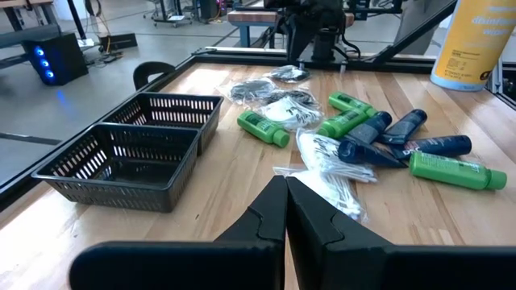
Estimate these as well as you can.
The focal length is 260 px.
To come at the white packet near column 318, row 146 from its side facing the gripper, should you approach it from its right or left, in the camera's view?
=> Left.
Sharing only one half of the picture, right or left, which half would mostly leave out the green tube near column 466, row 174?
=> Left.
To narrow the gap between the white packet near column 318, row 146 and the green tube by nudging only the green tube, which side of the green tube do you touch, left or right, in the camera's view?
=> Right.
